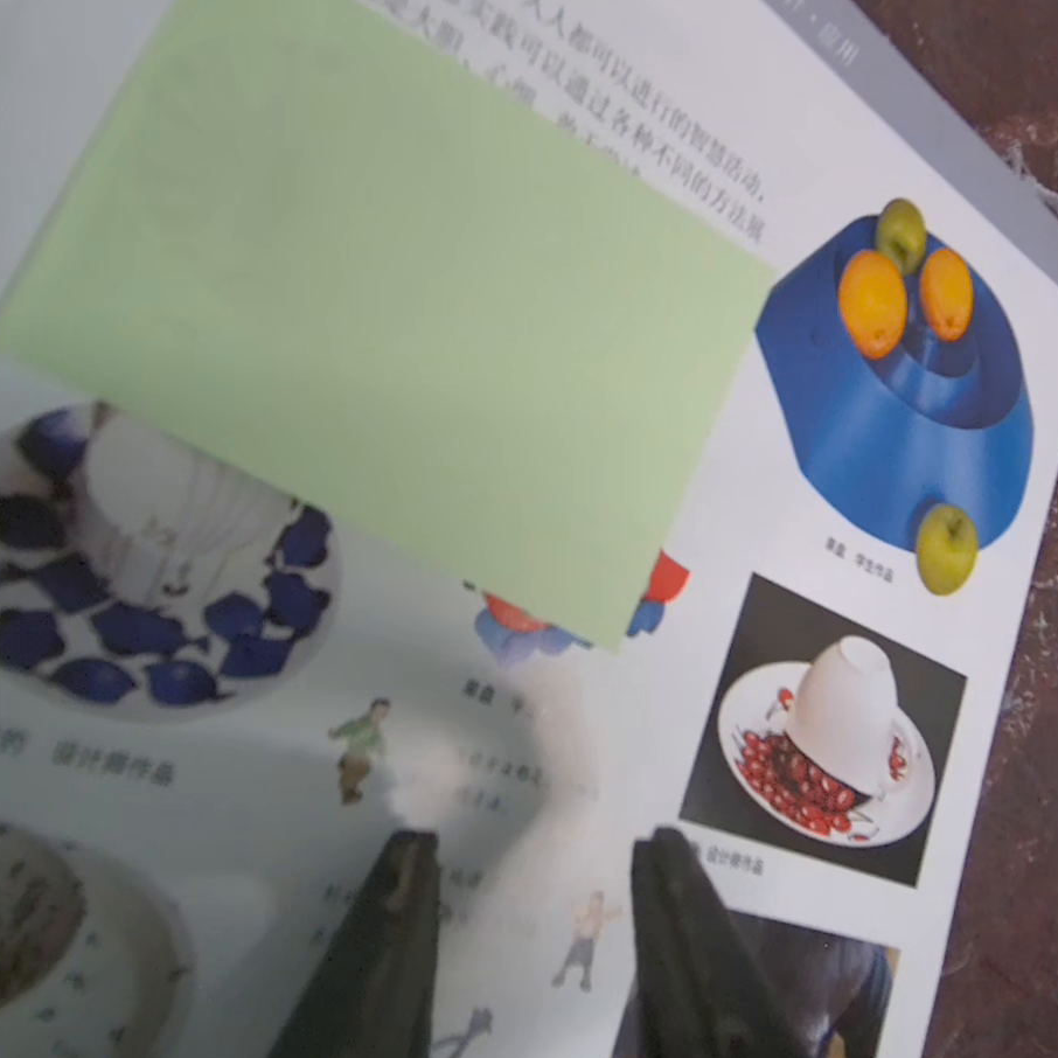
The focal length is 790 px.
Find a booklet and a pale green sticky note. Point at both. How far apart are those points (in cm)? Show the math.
Booklet: at (55, 714), depth ~ 8.0 cm
Pale green sticky note: at (342, 270), depth ~ 9.4 cm
Offset in the image plane ~ 5.2 cm
Depth offset = 9.4 - 8.0 = 1.4 cm
Straight-line distance = sqrt(offset in the image plane**2 + depth offset**2) = sqrt(5.2**2 + 1.4**2) = 5.4 cm
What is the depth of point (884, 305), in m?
0.141
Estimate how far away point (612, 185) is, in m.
0.113
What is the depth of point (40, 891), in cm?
7.9
